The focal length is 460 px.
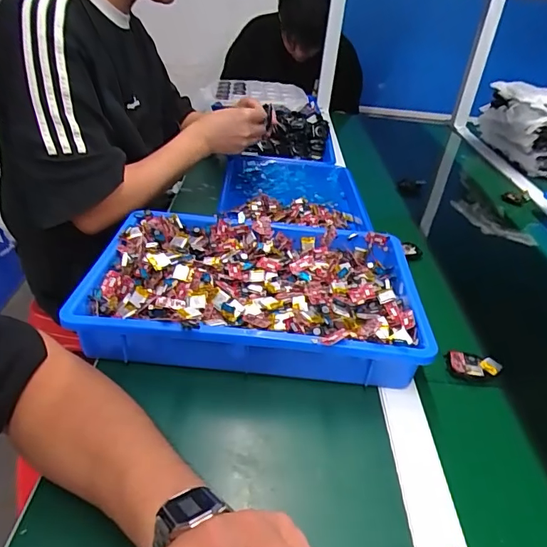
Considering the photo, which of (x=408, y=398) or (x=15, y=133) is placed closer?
(x=408, y=398)

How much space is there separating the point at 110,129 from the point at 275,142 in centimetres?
39.7

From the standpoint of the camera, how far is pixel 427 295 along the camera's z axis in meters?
1.116

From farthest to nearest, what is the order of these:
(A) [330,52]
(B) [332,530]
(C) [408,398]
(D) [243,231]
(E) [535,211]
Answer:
1. (A) [330,52]
2. (E) [535,211]
3. (D) [243,231]
4. (C) [408,398]
5. (B) [332,530]

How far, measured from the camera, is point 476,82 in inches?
53.15

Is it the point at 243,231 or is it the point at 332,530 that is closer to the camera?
the point at 332,530

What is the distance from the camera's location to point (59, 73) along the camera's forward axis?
62.3cm

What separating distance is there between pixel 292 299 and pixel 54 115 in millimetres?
422

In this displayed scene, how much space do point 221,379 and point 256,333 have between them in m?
0.072

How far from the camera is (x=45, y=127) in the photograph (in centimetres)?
63.0

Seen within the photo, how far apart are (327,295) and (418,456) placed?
187 mm

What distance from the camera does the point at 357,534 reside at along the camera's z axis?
35.1 cm

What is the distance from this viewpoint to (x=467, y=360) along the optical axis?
0.521 m

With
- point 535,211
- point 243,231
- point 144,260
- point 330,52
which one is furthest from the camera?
point 330,52

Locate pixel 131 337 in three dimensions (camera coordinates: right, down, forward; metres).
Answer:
(-0.139, 0.062, 0.448)

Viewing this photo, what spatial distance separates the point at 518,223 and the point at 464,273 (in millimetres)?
541

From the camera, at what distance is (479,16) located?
1174mm

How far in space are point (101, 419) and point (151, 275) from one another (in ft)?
0.686

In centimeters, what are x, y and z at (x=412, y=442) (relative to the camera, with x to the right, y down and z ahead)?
(12.8, 15.6, 42.4)

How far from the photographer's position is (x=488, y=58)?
1.276 metres

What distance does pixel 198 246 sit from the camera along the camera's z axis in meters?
0.588

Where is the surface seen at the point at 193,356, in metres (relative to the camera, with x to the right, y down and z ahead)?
(-0.081, 0.084, 0.467)

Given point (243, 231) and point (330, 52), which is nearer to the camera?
point (243, 231)
